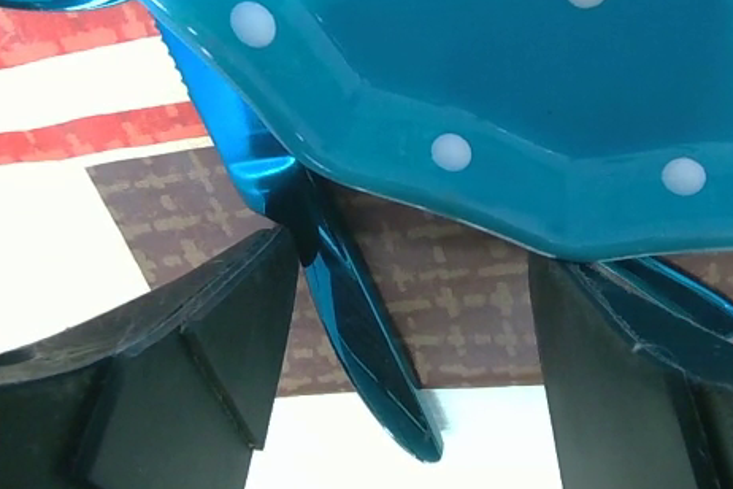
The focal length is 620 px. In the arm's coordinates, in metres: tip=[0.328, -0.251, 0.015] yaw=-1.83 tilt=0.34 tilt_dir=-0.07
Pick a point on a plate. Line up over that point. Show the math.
Plate: pixel (587, 23)
Spot straight below the gripper: (409, 235)
Gap right in the picture ≈ 0.033 m
Gap up in the picture ≈ 0.057 m
Picture right, in the arm's axes = (cos(yaw), sin(yaw)) = (cos(-1.83), sin(-1.83)) = (-0.256, -0.967)
Picture up, in the arm's axes = (-sin(yaw), cos(yaw)) = (0.967, -0.256)
Move = gap right × picture right + gap up × picture up = 0.033 × (-0.256, -0.967) + 0.057 × (0.967, -0.256) = (0.047, -0.047) m
New position = tip + move = (0.328, -0.251) + (0.047, -0.047) = (0.375, -0.298) m
Length of the move = √(0.047² + (-0.047)²) = 0.066 m
Lined up to begin with (within 0.02 m)? 0.066 ≥ 0.02, so no
